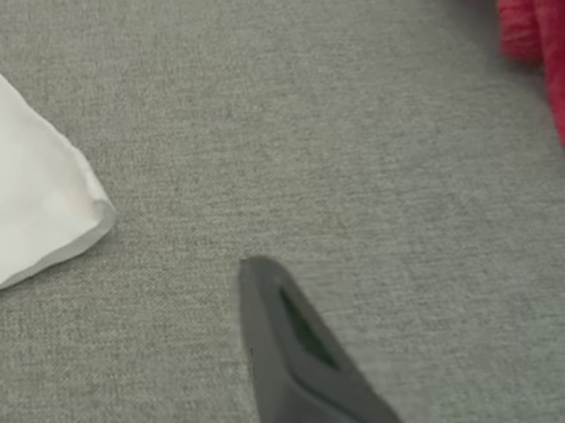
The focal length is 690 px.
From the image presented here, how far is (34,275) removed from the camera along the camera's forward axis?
16.7 centimetres

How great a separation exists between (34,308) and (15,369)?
0.017 m

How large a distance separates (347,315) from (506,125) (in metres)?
0.090

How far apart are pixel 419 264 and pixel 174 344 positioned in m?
0.066

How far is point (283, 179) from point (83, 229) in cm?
6.0

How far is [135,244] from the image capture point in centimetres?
17.8

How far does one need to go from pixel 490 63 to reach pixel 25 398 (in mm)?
186

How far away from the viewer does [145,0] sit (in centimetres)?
26.4

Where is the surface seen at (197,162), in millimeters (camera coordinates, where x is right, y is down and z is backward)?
(-24, -14, -202)

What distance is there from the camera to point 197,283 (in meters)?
0.173

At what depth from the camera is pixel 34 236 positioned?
0.546 ft

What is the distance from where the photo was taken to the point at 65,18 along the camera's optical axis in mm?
250

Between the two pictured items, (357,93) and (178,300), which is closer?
(178,300)

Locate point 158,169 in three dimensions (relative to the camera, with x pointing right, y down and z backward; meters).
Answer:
(-0.035, -0.012, -0.198)

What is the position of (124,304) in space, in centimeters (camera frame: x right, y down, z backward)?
(-3.8, 2.3, -16.5)

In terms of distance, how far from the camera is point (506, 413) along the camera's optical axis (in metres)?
0.165

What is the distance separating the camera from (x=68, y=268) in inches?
6.67

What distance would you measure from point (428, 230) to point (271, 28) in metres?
0.101

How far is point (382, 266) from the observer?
7.32 inches

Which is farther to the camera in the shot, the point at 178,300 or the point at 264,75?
the point at 264,75
